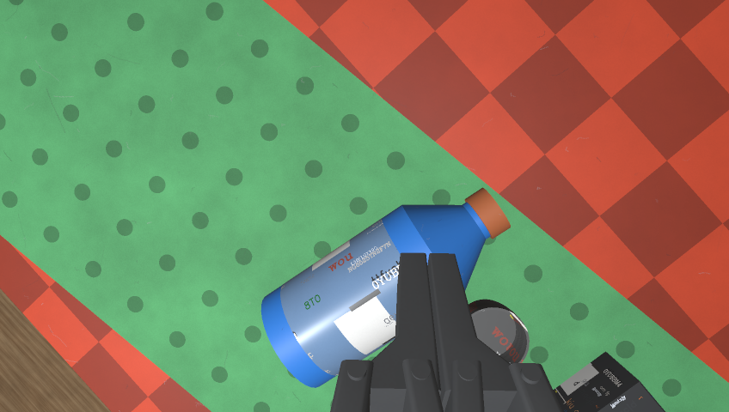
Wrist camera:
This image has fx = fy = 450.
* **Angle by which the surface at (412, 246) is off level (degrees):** 23
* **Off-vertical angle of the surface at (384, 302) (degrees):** 83
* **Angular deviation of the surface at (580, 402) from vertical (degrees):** 0
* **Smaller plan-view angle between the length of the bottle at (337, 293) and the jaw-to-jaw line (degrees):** 35
